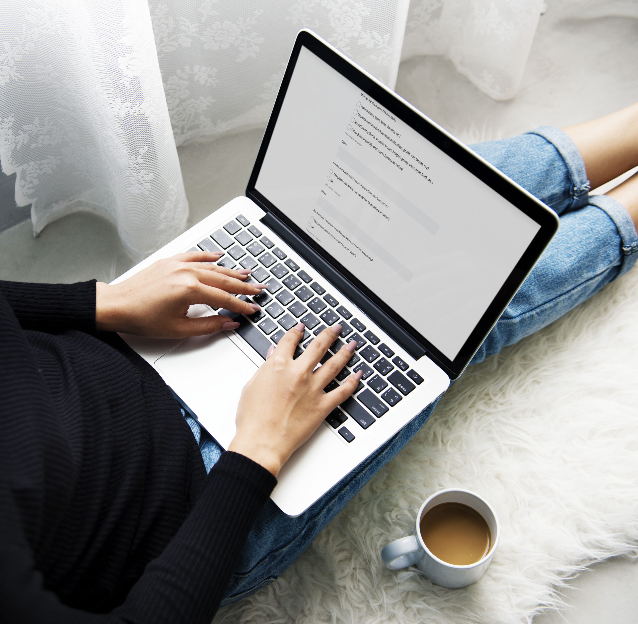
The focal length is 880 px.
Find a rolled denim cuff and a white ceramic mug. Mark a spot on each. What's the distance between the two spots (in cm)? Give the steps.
Rolled denim cuff: pixel (569, 162), depth ≈ 94.1 cm
White ceramic mug: pixel (432, 562), depth ≈ 82.4 cm
Difference across the image ≈ 42.5 cm
Depth difference = 94.1 - 82.4 = 11.7 cm
Total distance = √(difference across the image² + depth difference²) = √(42.5² + 11.7²) = 44.1 cm
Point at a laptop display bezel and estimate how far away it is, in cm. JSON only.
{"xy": [455, 155], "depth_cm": 72.2}
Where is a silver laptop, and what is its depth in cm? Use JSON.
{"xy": [353, 264], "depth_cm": 82.8}
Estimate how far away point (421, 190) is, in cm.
75.3
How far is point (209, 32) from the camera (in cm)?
103.0
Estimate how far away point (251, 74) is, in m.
1.122
